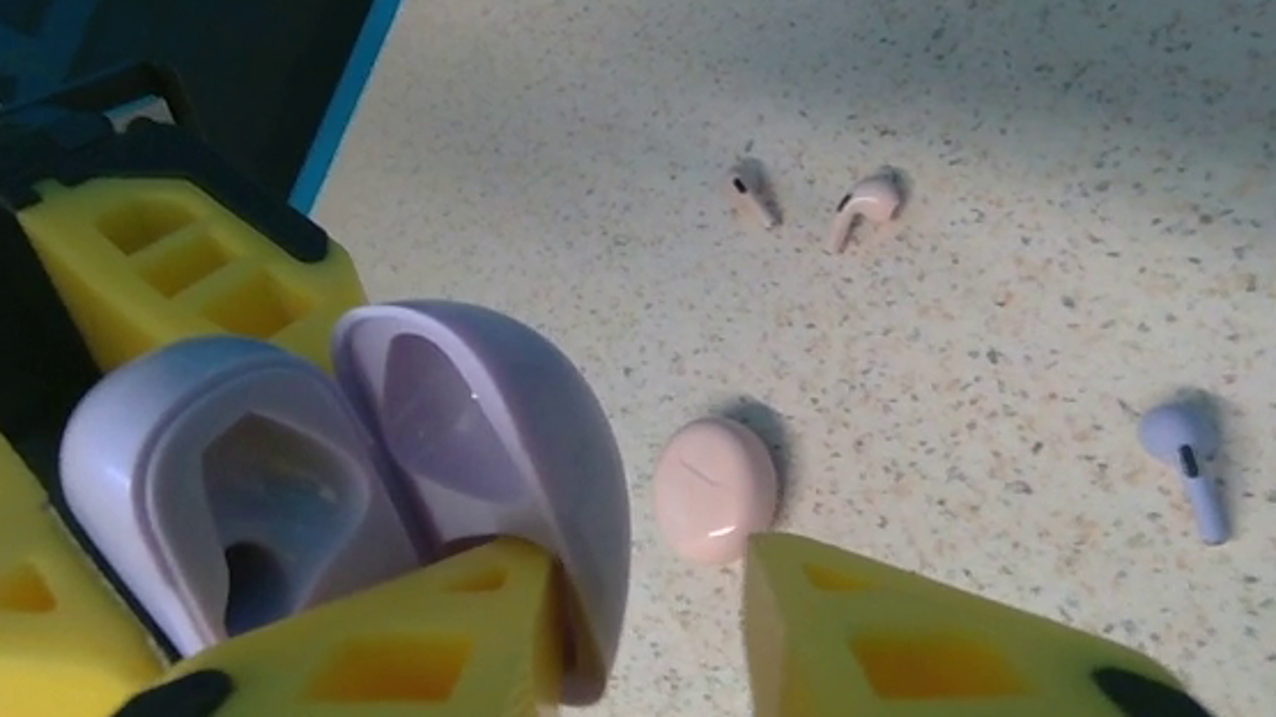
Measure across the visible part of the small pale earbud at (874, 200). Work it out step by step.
Physical span ≈ 2.6 cm
Edge pixels: (833, 226), (900, 186)
Span in pixels = √((900 - 833)² + (226 - 186)²) = 78 px
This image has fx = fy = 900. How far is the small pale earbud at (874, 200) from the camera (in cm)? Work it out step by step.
Distance from the camera = focal length · physical span / span in pixels = 900 · 2.6 / 78 = 30.0 cm
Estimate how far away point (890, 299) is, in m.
0.297
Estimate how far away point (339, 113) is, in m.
0.711
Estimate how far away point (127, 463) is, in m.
0.070
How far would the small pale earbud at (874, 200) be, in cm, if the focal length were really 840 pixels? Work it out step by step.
Distance from the camera = focal length · physical span / span in pixels = 840 · 2.6 / 78 = 28.0 cm
